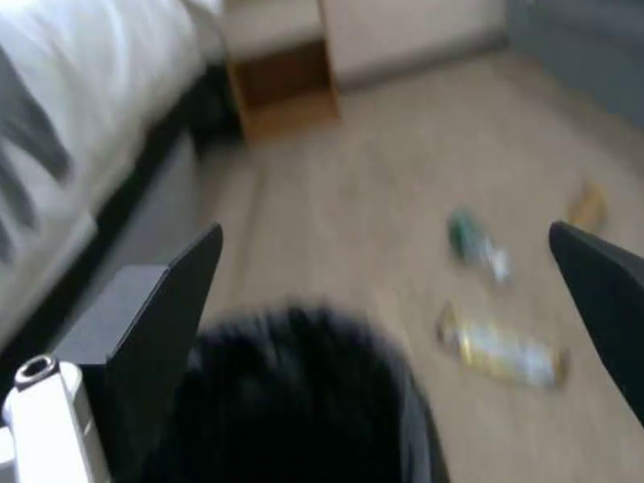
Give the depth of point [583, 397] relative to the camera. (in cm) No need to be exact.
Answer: 54 cm
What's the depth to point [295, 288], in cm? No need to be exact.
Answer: 89 cm
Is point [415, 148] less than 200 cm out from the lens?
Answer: Yep
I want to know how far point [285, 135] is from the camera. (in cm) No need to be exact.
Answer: 163 cm
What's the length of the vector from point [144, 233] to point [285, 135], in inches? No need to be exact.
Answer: 34 in
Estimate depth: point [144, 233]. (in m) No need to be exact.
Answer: 0.87 m
